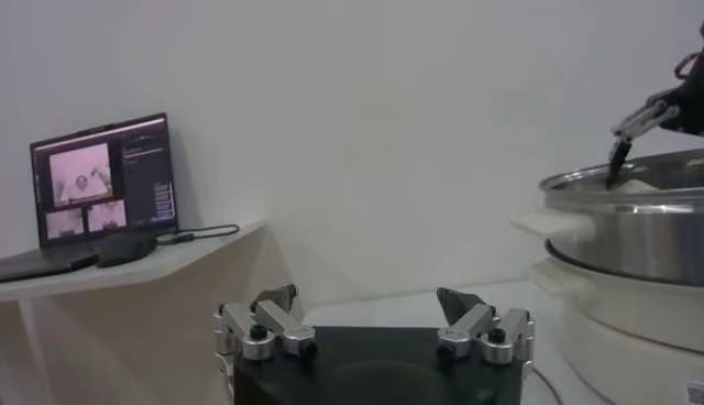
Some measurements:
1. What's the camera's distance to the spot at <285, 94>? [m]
0.739
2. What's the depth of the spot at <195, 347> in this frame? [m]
0.845
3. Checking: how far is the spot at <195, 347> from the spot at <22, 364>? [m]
0.362
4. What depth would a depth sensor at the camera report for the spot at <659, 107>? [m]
0.384
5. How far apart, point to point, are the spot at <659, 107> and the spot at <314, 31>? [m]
0.573
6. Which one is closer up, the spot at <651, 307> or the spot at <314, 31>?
spot at <651, 307>
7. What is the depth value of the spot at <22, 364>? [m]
0.792
